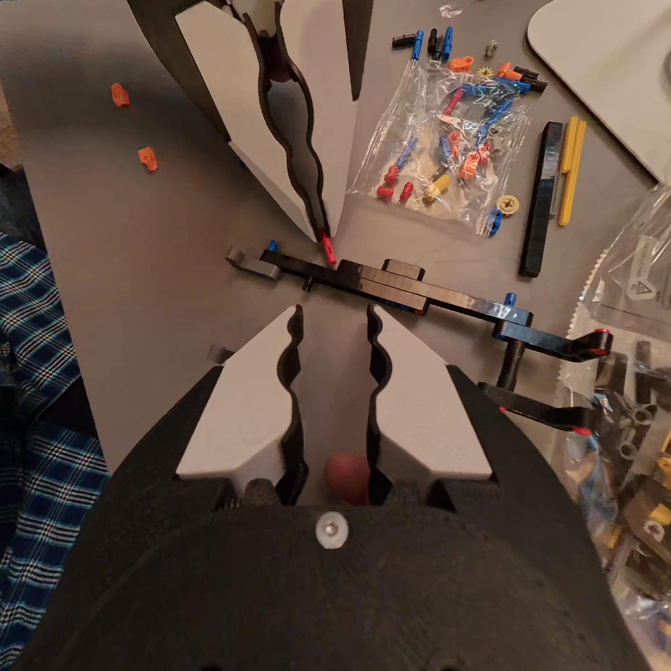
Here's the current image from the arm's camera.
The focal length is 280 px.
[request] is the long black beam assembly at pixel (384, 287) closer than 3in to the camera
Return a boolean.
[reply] False
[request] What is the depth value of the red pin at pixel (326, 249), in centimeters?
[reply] Around 16.8cm
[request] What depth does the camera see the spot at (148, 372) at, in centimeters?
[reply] Around 17.0cm
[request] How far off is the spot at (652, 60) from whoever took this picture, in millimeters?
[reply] Around 178mm
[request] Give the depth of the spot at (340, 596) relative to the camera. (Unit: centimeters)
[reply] Around 4.2cm
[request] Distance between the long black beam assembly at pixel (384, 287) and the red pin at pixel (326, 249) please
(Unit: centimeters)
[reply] Around 4.3cm
